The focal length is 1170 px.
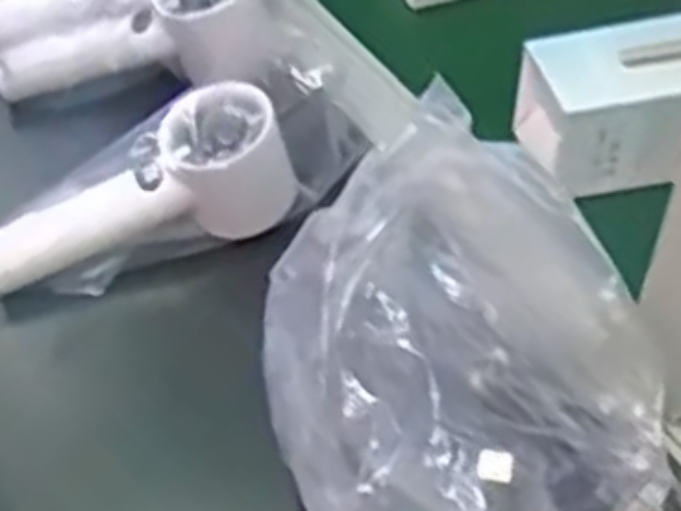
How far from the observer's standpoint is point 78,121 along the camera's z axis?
26.79 inches

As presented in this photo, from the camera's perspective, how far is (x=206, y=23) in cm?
63.6

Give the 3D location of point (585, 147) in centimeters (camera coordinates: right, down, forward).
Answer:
(11.8, -5.2, 59.1)

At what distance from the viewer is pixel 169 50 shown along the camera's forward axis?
0.662 metres

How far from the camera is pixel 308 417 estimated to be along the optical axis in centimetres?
42.3

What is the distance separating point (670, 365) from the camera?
1.530 ft

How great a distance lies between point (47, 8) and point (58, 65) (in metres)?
0.054

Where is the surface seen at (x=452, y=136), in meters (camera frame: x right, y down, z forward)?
(0.041, -0.045, 0.455)

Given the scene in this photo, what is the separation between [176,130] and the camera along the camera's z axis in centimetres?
56.5

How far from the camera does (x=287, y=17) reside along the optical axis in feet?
2.161

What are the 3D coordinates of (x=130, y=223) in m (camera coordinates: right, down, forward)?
(-0.104, -0.016, 0.564)

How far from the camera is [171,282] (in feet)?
1.935

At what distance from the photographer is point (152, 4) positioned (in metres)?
0.646
